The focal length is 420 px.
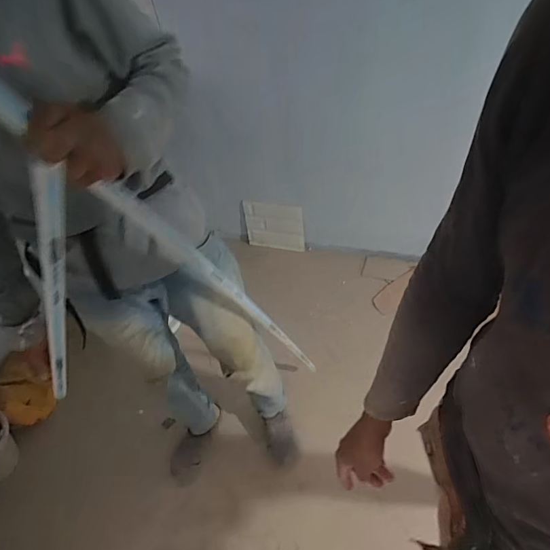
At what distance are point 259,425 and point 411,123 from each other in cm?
94.8

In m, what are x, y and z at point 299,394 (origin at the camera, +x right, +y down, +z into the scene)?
(0.079, 0.393, 1.382)

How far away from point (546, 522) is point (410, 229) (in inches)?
56.18

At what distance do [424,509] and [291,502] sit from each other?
0.37m

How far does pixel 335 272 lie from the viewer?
176.0 cm

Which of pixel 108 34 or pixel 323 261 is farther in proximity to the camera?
pixel 323 261

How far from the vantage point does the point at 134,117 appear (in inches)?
20.77

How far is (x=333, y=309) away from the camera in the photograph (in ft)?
5.41

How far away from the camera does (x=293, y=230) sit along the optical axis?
1.81 m

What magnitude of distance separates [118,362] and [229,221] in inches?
30.69

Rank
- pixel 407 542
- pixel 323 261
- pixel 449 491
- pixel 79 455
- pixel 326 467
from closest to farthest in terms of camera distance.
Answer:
pixel 449 491
pixel 407 542
pixel 326 467
pixel 79 455
pixel 323 261

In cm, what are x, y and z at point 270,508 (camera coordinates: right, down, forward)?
(-1.3, 68.1, 122.8)

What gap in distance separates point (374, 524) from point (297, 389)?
17.16 inches

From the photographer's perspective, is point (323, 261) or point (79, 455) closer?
point (79, 455)

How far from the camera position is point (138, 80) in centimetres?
54.3

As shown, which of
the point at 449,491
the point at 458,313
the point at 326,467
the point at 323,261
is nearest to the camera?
the point at 458,313

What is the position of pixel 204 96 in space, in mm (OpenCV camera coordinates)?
(-181, -461, 1085)

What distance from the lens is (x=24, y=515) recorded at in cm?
141.9

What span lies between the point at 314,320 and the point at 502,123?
137.1cm

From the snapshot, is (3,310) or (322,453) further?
(322,453)

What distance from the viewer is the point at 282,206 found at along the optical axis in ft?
5.85

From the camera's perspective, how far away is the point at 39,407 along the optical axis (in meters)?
1.49

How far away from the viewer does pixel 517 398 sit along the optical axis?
0.29 m
